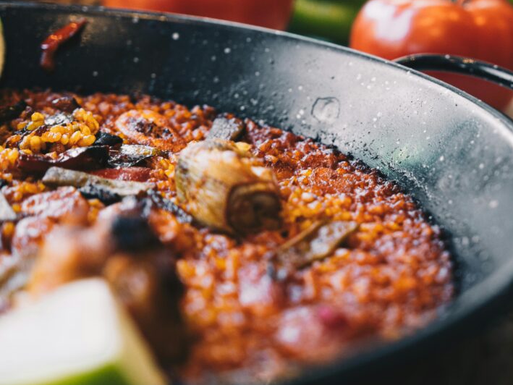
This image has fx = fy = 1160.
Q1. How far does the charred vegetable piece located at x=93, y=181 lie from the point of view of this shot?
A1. 374 mm.

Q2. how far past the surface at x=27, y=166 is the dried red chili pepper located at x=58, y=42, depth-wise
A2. 59 mm.

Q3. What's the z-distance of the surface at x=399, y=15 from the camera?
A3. 534 mm.

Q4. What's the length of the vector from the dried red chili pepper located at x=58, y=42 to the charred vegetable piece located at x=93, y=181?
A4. 89 mm.

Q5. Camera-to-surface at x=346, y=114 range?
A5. 405 mm.

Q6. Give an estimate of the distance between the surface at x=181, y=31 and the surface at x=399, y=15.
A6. 130 mm.

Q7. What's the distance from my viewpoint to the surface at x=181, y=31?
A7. 438 mm.

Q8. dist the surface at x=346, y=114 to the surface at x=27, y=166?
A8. 109 mm.

